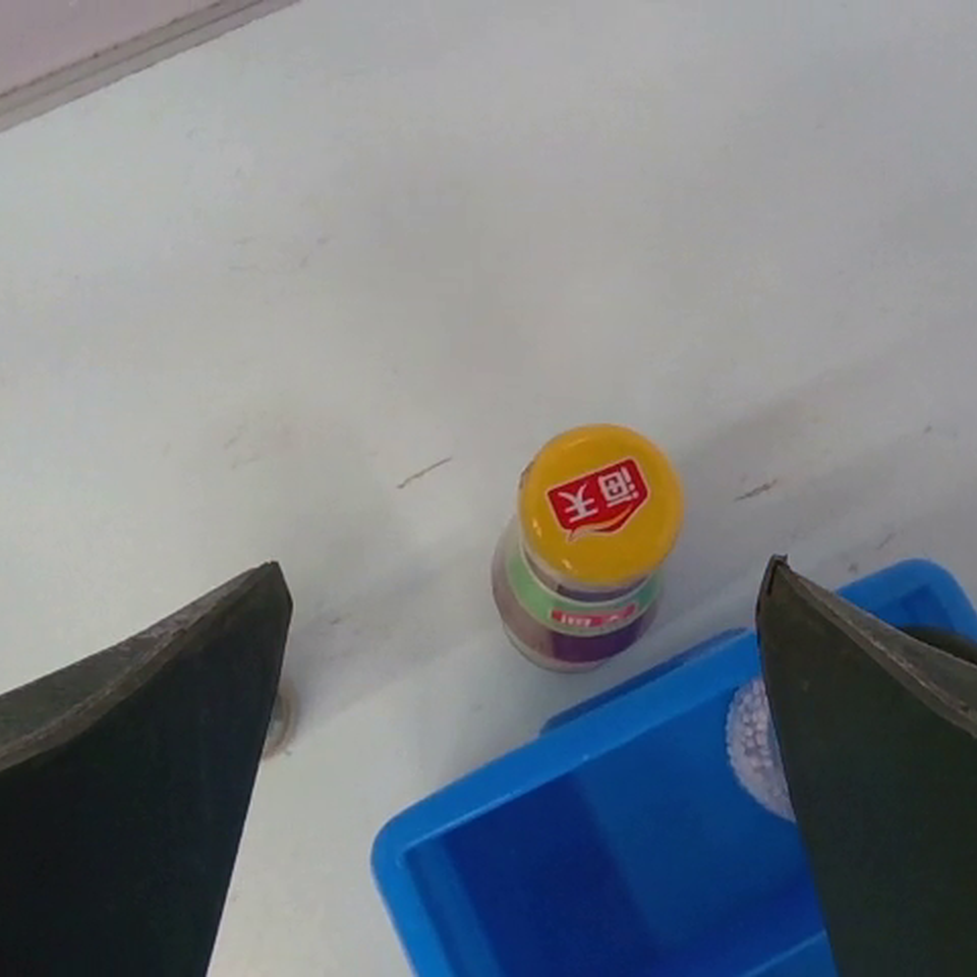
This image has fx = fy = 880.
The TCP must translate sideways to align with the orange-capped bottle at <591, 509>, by 14 millimetres to the right.
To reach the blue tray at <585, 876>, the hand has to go right.
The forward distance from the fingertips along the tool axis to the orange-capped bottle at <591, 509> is 24 millimetres.
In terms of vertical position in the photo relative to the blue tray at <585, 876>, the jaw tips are further up.
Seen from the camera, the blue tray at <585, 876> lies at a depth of 327 millimetres.
